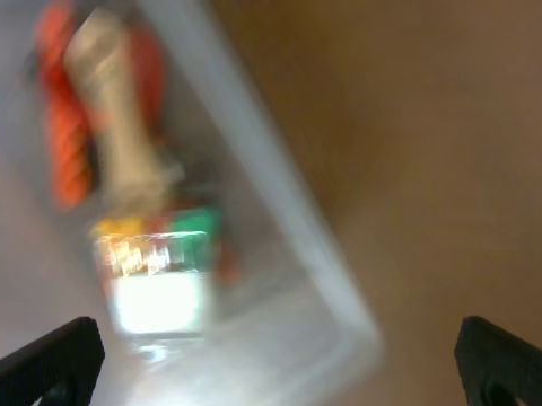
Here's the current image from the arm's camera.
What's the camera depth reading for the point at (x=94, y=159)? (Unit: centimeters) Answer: Approximately 27.2 cm
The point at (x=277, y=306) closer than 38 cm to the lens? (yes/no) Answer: Yes
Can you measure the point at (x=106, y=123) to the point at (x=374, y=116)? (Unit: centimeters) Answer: Approximately 19.1 cm
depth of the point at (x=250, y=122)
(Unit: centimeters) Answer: Approximately 27.6 cm
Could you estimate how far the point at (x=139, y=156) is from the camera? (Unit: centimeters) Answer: Approximately 24.3 cm
